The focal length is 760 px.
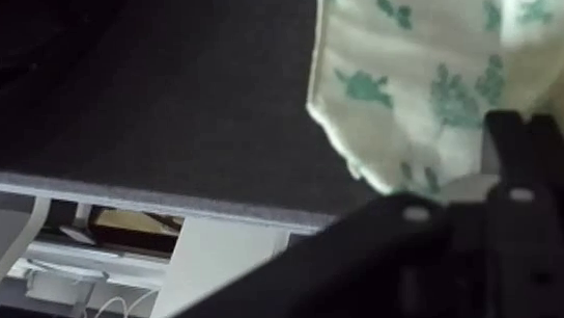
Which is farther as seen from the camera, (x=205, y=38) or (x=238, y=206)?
(x=205, y=38)

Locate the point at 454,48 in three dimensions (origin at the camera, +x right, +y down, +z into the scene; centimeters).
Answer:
(4.1, -2.6, 17.7)

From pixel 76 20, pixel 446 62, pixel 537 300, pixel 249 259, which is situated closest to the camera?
pixel 537 300

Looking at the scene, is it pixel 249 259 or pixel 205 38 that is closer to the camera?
pixel 205 38

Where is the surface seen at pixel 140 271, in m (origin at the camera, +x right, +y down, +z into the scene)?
(-0.687, 0.548, 3.999)

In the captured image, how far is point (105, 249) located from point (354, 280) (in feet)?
12.990

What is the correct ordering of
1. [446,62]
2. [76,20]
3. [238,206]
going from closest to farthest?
[446,62], [76,20], [238,206]

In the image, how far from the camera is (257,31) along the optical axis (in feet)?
2.028

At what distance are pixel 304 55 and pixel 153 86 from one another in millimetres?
127

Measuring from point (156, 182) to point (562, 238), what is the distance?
1.658ft

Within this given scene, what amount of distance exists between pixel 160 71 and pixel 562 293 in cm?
56.6

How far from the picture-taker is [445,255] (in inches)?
4.76

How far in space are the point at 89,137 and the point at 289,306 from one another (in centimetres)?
55.3

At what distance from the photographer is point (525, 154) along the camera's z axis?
14.3 centimetres

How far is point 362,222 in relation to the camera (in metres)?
0.119

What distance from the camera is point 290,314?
10.0cm

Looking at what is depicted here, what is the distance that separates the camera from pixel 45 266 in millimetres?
4360

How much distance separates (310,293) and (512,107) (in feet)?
0.287

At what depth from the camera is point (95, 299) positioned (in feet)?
14.124

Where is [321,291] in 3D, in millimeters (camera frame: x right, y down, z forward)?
(6, 17, 103)

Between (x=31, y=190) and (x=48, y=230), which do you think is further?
(x=48, y=230)

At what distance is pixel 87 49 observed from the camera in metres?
0.559

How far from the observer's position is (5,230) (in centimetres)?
295.2
